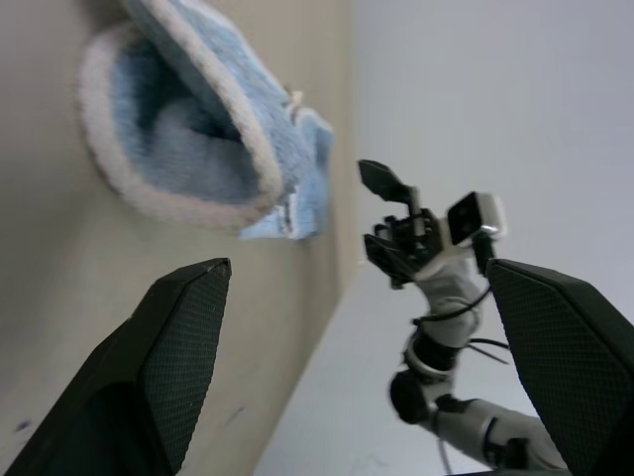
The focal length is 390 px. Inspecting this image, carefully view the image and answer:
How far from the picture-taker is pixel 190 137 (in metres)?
0.14

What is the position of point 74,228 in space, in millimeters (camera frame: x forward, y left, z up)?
(131, 82, 4)

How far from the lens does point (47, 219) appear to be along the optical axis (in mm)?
121

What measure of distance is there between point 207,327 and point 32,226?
73 millimetres

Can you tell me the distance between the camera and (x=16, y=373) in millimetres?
112

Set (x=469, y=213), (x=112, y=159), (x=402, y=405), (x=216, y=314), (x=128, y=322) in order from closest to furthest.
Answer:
1. (x=128, y=322)
2. (x=216, y=314)
3. (x=112, y=159)
4. (x=469, y=213)
5. (x=402, y=405)

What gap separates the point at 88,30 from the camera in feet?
0.43

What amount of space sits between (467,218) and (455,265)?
56mm

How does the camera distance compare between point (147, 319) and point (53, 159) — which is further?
point (53, 159)

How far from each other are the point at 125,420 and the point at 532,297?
8.0 centimetres

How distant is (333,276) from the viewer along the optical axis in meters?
0.55

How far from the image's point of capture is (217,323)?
9.4 cm

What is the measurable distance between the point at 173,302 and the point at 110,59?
0.344ft

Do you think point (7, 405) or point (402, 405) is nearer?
point (7, 405)

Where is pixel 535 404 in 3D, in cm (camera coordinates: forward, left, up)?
(8.1, -4.6, -3.5)

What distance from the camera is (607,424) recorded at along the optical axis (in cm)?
6.2

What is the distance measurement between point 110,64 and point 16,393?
0.11m

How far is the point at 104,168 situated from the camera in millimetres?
138

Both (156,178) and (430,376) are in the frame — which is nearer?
(156,178)

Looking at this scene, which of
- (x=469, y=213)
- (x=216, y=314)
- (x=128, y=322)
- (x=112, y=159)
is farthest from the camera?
(x=469, y=213)

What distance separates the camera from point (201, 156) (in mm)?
141

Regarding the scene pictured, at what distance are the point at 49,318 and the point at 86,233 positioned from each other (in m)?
0.03

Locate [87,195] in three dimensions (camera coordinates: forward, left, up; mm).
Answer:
(135, 80, 15)
